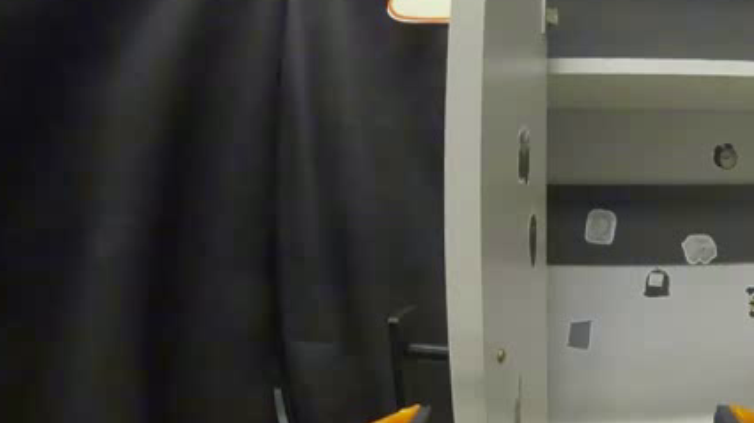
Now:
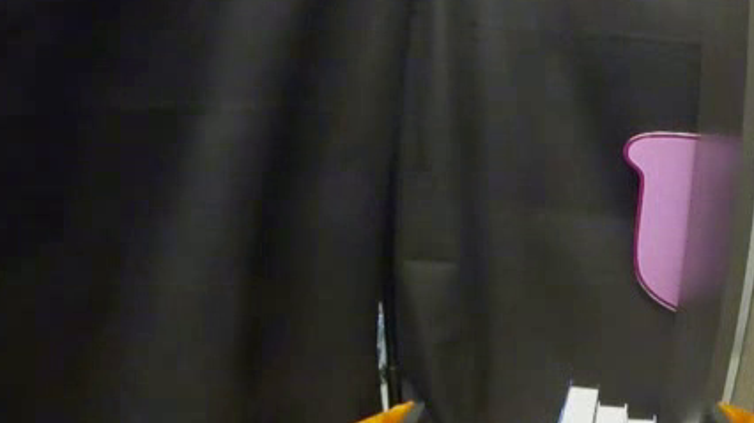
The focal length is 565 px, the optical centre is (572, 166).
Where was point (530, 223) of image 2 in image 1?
[400, 304]
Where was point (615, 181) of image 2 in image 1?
hidden
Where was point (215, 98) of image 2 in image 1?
[100, 217]
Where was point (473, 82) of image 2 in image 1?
[339, 177]
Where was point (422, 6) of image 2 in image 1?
[288, 109]
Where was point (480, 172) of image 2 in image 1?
[352, 259]
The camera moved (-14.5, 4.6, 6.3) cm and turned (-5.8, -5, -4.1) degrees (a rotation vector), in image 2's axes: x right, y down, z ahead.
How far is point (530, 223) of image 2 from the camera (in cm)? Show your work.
Same point in image 1: (400, 304)
Lens distortion: too large to triangulate
Estimated depth: about 79.2 cm
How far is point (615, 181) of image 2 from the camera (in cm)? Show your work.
Same point in image 1: hidden, so can't triangulate
Estimated depth: about 78.1 cm
